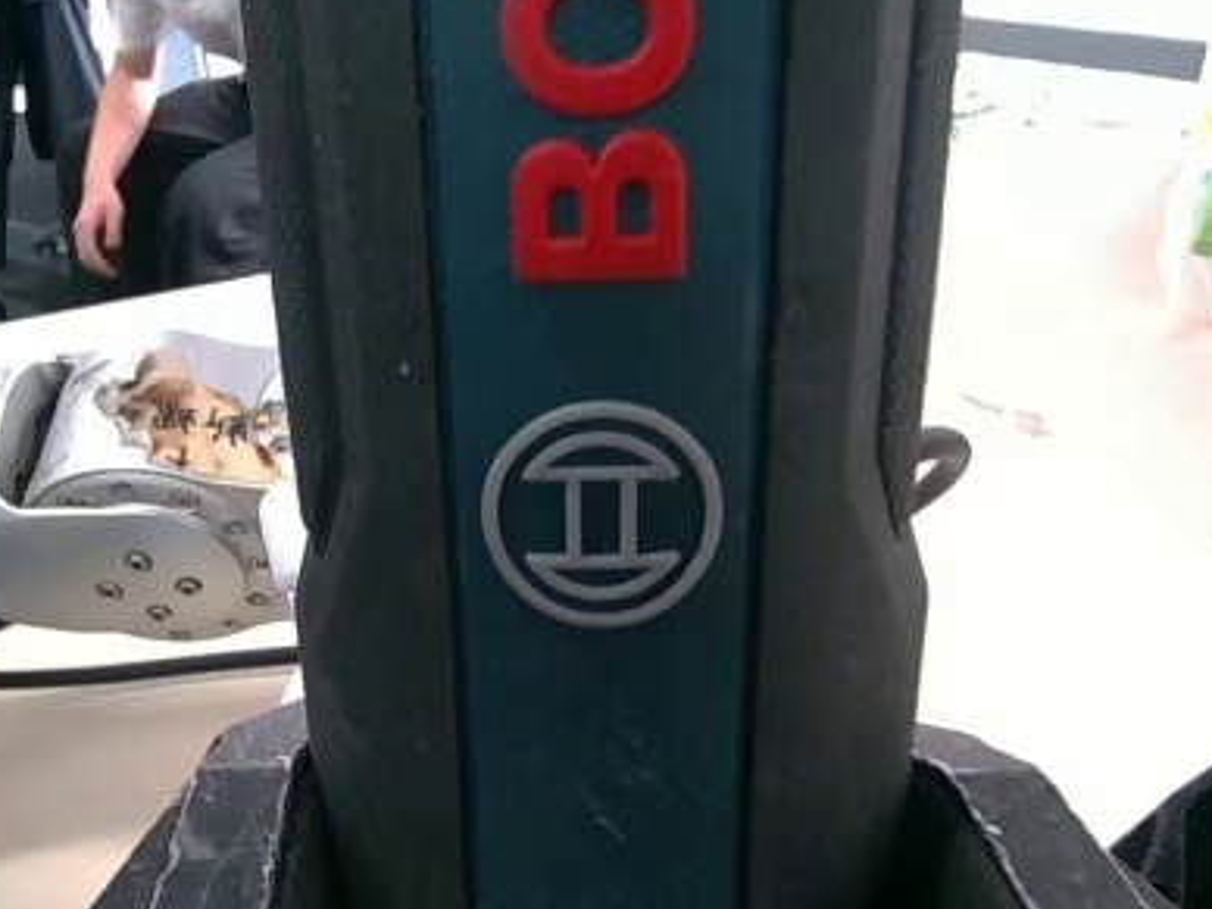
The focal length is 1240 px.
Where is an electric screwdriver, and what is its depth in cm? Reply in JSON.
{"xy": [607, 117], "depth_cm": 5.6}
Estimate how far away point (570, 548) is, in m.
0.061
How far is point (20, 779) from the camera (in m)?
0.323
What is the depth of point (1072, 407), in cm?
49.1
